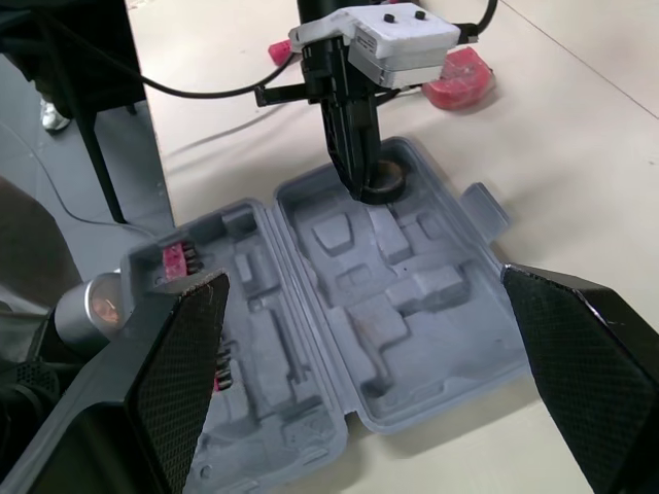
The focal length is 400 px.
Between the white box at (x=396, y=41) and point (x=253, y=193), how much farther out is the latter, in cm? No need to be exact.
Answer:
17cm.
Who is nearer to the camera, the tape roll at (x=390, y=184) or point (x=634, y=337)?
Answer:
Point (x=634, y=337).
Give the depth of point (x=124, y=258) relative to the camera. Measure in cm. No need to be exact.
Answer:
32cm.
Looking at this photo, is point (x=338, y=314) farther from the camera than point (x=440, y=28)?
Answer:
Yes.
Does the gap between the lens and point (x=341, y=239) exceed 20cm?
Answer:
Yes.
